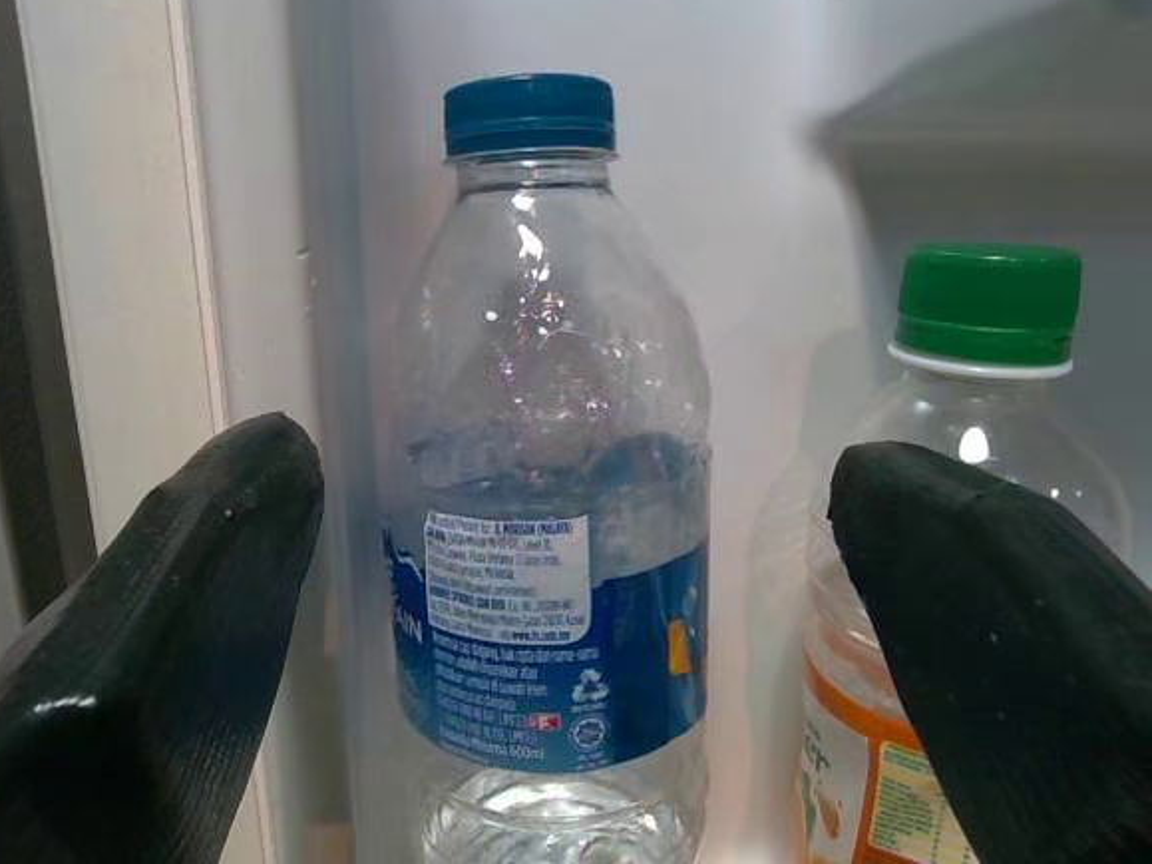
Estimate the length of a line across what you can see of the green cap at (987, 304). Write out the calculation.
Actual size ≈ 1.9 cm
Edges: (984, 361), (992, 246)
Size in pixels = √((992 − 984)² + (361 − 246)²) = 115 px
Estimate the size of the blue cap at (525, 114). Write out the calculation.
Actual size ≈ 2.7 cm
Edges: (446, 118), (611, 110)
Size in pixels = √((611 − 446)² + (118 − 110)²) = 165 px
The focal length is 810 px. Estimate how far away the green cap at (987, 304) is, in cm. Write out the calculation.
Distance = focal length × actual size / size in pixels = 810 × 1.9 / 115 = 13.4 cm
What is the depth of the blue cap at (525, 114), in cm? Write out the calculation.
Distance = focal length × actual size / size in pixels = 810 × 2.7 / 165 = 13.3 cm
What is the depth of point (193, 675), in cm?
6.5
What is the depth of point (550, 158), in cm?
13.0
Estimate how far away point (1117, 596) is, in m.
0.062
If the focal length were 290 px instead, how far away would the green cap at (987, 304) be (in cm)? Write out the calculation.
Distance = focal length × actual size / size in pixels = 290 × 1.9 / 115 = 4.8 cm
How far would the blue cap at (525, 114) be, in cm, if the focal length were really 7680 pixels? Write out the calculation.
Distance = focal length × actual size / size in pixels = 7680 × 2.7 / 165 = 125.7 cm
